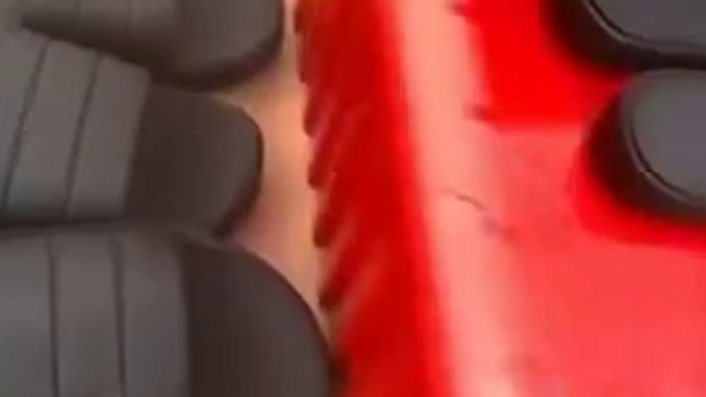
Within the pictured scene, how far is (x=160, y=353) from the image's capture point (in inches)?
11.70

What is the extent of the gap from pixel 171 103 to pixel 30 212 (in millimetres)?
94

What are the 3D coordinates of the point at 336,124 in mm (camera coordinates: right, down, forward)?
(-8, -30, 358)

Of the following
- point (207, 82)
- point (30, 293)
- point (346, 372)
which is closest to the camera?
point (30, 293)

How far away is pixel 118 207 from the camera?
1.153 ft

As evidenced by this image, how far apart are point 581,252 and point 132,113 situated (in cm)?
22.8

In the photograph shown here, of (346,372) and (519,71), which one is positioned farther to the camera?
(519,71)

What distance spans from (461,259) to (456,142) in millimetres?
29

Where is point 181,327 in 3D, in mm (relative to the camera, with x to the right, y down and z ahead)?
(-63, 47, 302)

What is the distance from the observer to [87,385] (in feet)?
0.935

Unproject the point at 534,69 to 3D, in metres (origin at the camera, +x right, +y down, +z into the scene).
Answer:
(0.096, -0.069, 0.484)

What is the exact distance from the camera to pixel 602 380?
402 mm

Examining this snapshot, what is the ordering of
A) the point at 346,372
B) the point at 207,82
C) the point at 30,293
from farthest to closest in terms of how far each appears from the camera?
the point at 207,82 > the point at 346,372 > the point at 30,293

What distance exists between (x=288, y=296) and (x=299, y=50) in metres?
0.165

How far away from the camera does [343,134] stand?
1.109 ft

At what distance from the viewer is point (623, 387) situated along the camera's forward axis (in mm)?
403

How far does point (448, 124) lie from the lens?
0.659 ft

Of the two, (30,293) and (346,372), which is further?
(346,372)

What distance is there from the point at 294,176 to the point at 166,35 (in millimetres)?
91

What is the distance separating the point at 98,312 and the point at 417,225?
15.0 centimetres

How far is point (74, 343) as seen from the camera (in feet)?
0.938

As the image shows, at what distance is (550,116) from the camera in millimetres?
471

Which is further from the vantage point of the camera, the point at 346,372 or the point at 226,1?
the point at 226,1
